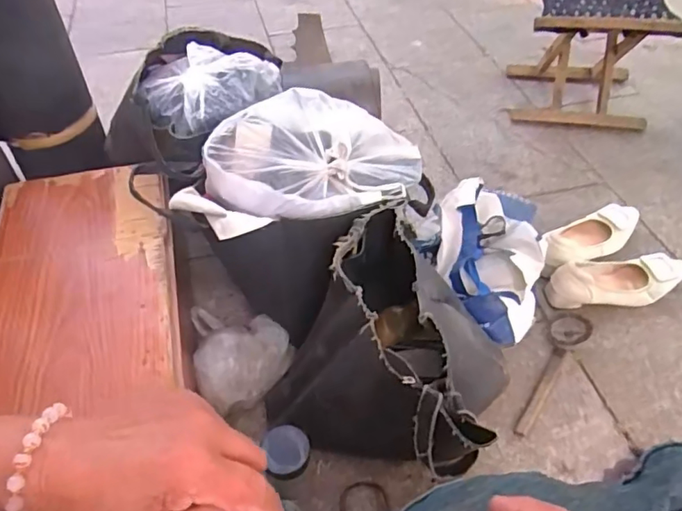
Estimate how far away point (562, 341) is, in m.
0.801
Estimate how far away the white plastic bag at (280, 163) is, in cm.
75.0
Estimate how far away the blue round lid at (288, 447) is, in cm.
66.3
